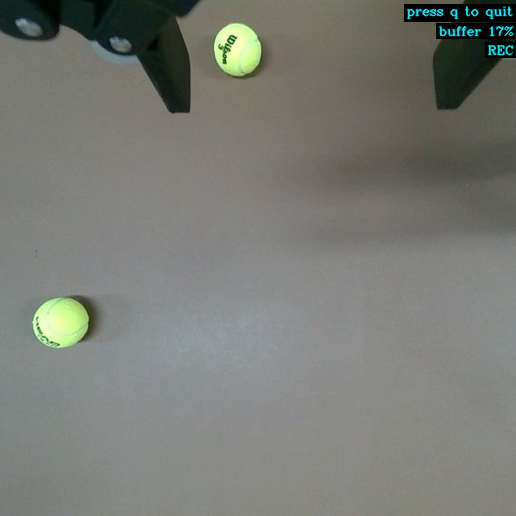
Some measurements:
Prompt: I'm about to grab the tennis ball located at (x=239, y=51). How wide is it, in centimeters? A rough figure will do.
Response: 7

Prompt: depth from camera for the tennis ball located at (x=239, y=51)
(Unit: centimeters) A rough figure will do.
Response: 57

